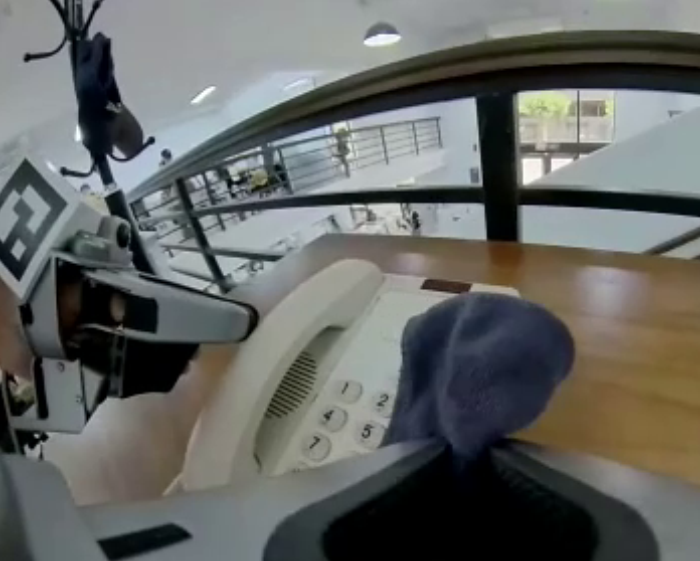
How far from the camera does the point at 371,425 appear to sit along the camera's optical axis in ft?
0.528

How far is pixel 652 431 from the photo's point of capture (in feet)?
0.370

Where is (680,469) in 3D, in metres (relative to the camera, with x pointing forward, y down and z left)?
(0.085, 0.112, -0.174)

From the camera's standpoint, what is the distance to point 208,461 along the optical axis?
0.537 feet

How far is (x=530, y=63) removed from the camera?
32.3cm

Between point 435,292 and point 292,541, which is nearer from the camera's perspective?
point 292,541

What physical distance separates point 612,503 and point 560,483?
0.049ft

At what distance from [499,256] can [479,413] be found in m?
0.323

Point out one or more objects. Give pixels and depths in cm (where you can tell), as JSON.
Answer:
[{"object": "bunched blue cloth", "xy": [479, 362], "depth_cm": 10.2}, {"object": "keypad", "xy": [336, 411], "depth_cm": 17.8}, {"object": "coat stand", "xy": [79, 33]}]

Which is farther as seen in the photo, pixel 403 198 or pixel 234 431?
pixel 403 198

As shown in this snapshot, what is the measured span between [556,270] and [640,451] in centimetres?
24.0

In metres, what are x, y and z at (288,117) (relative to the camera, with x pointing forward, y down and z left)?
(0.696, -0.371, 0.158)

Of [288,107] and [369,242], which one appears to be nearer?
[369,242]

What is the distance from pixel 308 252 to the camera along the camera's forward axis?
60.1cm

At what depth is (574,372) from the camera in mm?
178

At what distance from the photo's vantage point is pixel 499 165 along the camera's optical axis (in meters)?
0.436

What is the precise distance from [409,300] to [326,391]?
82 mm

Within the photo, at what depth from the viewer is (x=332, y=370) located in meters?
0.200
